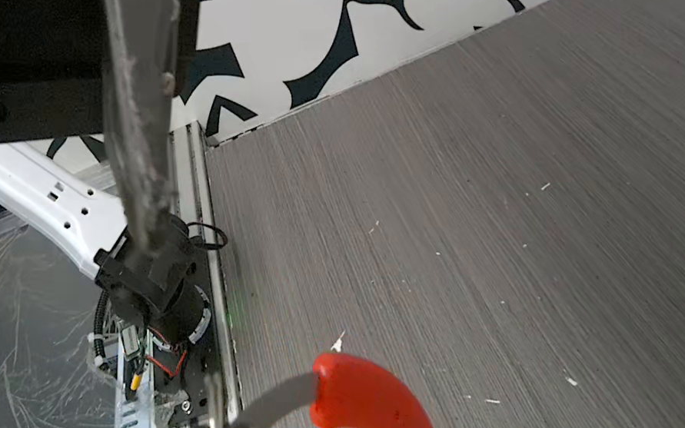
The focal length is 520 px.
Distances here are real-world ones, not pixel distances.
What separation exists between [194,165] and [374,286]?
0.308m

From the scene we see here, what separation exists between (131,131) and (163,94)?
1.0 centimetres

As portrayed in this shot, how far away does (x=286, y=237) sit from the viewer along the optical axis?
58.5cm

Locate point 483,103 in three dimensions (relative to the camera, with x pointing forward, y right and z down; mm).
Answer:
(639, 152, -122)

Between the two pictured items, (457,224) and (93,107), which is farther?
(457,224)

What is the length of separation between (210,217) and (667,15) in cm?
55.9

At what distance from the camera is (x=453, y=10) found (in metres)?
0.765

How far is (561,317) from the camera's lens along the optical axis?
0.482m

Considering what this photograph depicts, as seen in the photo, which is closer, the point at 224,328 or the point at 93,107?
the point at 93,107

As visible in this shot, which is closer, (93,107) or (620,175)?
(93,107)

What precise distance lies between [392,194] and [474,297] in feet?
0.448

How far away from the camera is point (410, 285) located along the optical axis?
522 mm

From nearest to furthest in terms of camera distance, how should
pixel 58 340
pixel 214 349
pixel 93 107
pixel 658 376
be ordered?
1. pixel 93 107
2. pixel 658 376
3. pixel 214 349
4. pixel 58 340

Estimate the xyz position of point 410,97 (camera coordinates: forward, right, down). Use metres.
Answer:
(0.670, 0.077, -0.137)

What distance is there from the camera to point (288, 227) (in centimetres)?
59.3

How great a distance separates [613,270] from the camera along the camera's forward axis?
498 mm

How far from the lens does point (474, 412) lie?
0.451 meters

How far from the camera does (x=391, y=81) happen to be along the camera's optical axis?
700 mm

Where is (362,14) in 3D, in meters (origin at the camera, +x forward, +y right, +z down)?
(0.723, 0.023, -0.262)

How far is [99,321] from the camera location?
1.812ft

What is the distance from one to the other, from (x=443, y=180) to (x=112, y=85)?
504 millimetres

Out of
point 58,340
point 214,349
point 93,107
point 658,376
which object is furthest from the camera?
point 58,340

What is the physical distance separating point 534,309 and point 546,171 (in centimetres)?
14.2
